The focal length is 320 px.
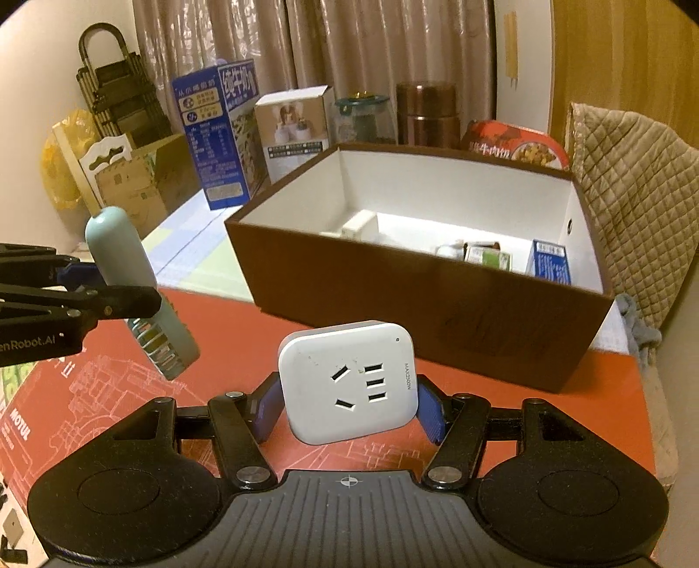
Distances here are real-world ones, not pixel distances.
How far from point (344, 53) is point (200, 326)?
137.0 cm

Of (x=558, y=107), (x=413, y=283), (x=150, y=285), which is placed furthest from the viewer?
(x=558, y=107)

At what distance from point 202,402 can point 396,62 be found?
4.658ft

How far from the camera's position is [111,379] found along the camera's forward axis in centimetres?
31.3

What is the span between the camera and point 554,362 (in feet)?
0.728

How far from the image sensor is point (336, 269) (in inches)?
10.44

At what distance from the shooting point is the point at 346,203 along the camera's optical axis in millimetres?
508

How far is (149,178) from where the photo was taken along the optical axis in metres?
1.003

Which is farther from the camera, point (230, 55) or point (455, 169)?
point (230, 55)

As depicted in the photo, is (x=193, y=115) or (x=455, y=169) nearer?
(x=455, y=169)

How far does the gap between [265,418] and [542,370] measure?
0.232 meters

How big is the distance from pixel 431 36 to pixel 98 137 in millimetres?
1596

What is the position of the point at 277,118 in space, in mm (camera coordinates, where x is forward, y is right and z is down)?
(520, -131, -337)

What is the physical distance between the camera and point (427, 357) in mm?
292

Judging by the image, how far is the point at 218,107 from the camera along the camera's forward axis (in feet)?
1.470

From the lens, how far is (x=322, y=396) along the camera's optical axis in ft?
0.367

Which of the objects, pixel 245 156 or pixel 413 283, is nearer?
pixel 413 283

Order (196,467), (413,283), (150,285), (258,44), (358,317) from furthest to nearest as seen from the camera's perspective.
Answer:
(258,44), (358,317), (413,283), (150,285), (196,467)

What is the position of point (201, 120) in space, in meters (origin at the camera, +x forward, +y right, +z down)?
(0.462, -0.256, -0.315)

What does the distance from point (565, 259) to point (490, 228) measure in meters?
0.161

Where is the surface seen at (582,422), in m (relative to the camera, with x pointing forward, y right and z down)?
(0.219, 0.206, 0.106)

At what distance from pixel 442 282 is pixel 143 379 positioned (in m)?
0.328

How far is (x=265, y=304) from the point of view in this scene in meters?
0.360
